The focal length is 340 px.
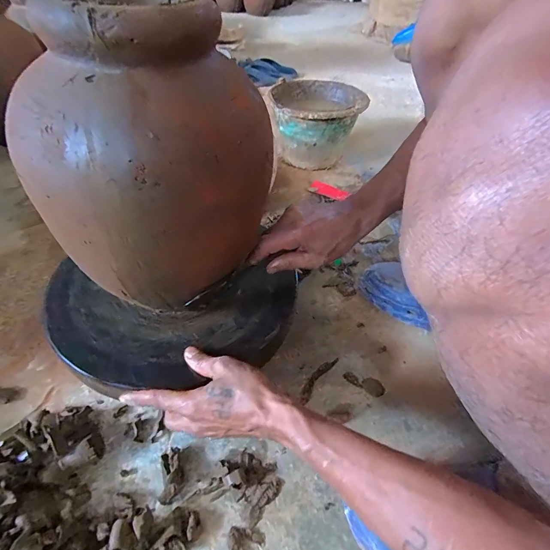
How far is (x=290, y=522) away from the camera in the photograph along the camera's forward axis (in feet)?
1.217

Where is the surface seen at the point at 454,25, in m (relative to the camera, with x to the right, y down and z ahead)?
(0.133, -0.185, 0.253)

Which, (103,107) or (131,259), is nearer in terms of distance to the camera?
(103,107)

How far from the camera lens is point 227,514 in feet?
1.223

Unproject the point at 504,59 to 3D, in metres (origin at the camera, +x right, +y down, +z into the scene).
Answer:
(0.070, -0.066, 0.104)

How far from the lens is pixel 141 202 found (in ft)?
0.879

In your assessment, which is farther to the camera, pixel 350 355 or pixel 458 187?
pixel 350 355

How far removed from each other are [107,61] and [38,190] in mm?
116

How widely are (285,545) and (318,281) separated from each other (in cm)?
38.5

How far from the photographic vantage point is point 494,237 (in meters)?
0.096

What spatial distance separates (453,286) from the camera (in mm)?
109

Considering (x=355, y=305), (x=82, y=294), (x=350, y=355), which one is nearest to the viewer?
(x=82, y=294)

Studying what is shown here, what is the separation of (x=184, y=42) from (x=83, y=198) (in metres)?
0.143

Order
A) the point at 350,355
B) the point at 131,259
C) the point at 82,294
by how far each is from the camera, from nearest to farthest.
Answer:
the point at 131,259 → the point at 82,294 → the point at 350,355

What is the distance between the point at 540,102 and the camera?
88 millimetres

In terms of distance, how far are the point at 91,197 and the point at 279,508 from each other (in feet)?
1.215

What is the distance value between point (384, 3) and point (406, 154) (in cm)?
191.1

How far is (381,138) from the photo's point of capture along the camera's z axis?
3.385ft

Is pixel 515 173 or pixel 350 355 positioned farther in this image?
pixel 350 355

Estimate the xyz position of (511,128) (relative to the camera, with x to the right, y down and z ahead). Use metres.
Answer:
(0.064, -0.040, 0.093)

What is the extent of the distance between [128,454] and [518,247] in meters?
0.459

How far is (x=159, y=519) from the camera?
0.368 m

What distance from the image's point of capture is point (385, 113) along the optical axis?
1176 mm
